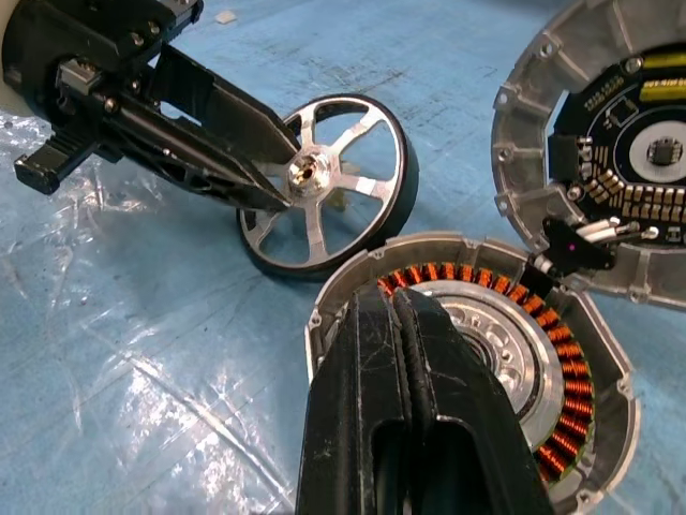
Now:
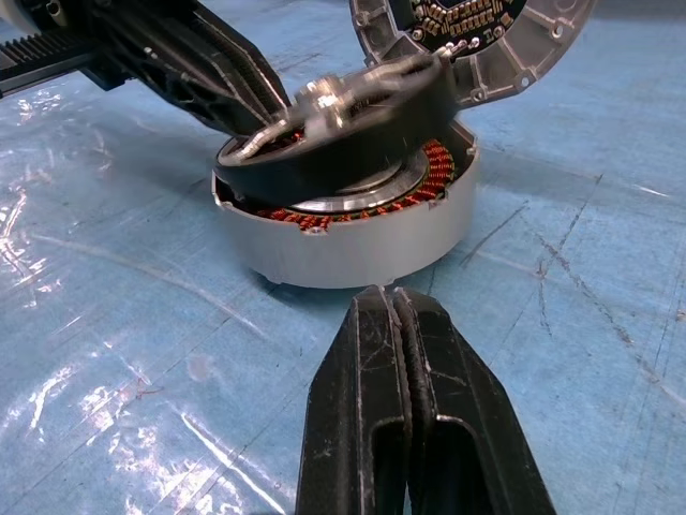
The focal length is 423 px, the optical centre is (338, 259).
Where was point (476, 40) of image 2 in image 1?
[654, 231]
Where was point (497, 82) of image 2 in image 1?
[669, 291]
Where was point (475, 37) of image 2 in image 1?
[654, 227]
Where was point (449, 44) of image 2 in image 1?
[614, 220]
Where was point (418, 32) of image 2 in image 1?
[576, 191]
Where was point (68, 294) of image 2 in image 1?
[120, 428]
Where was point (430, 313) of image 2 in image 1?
on the gripper
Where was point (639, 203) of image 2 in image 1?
out of view
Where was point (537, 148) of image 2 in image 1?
hidden
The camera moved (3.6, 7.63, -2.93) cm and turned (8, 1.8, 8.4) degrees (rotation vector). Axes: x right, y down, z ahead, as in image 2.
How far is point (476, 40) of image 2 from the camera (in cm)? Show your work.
In image 1: (654, 231)
Lens distortion: small
Corrected for the turn = (654, 231) rotated by (-8, -1.8, -8.4) degrees = (629, 246)
Parallax in y = 246 - 40 = 206 px
Pixels from centre = 246 - 259 = -13 px
Depth = (focal length * move down - pixels from centre * move ahead) / parallax = (423 * 7.63 - (-13) * (-2.93)) / 206 = (3227.49 - 38.09) / 206 = 3189.4 / 206 = 15.5 cm
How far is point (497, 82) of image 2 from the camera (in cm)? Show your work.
In image 1: (669, 291)
Lens distortion: small
Corrected for the turn = (669, 291) rotated by (-8, -1.8, -8.4) degrees = (657, 302)
Parallax in y = 302 - 82 = 220 px
Pixels from centre = 302 - 259 = 43 px
Depth = (focal length * move down - pixels from centre * move ahead) / parallax = (423 * 7.63 - 43 * (-2.93)) / 220 = (3227.49 - (-125.99)) / 220 = 3353.48 / 220 = 15.2 cm
